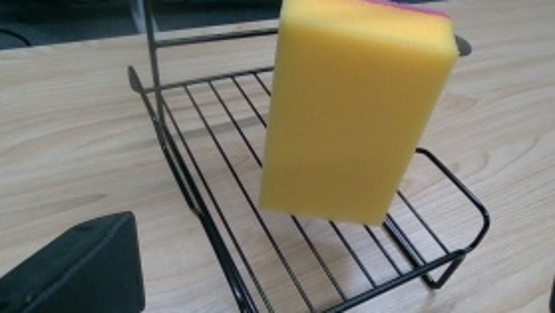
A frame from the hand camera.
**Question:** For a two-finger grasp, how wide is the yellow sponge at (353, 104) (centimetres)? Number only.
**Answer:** 6.7

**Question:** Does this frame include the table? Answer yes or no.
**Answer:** yes

